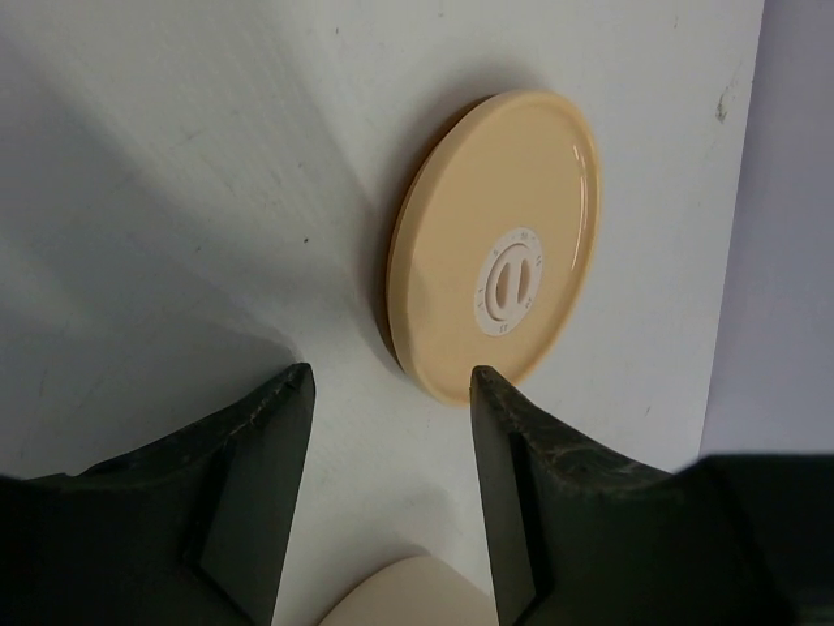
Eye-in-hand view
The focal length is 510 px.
* **required lateral move for the lid at (497, 222):** right
* **the lid at (497, 222) ahead of fingertips along the gripper's pointing direction:** 6 centimetres
